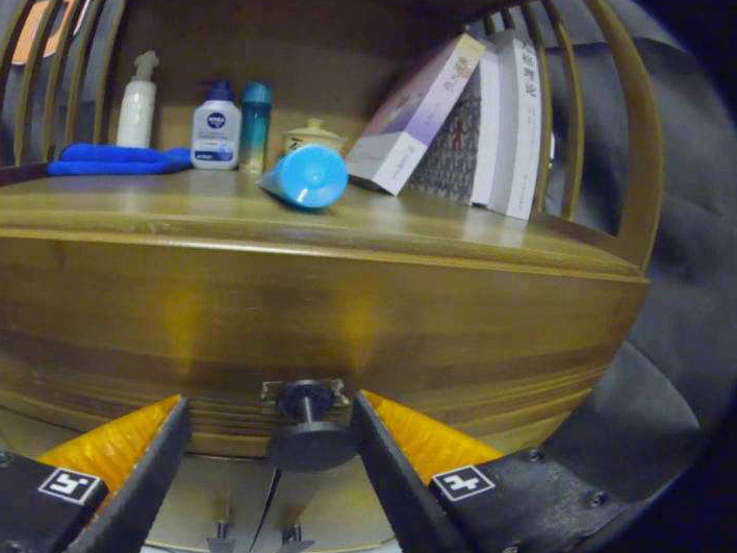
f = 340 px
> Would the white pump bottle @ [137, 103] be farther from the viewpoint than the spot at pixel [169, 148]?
No
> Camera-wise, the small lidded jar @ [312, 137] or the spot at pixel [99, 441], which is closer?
The spot at pixel [99, 441]
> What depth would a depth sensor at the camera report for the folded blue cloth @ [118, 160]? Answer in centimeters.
Around 26.5 cm
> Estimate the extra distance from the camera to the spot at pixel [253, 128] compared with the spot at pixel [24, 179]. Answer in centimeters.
Around 23.3 cm
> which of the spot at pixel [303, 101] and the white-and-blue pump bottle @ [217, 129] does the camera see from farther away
The spot at pixel [303, 101]
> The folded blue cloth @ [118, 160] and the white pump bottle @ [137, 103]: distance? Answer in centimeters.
Around 13.8 cm
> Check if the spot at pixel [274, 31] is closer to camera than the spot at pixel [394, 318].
No
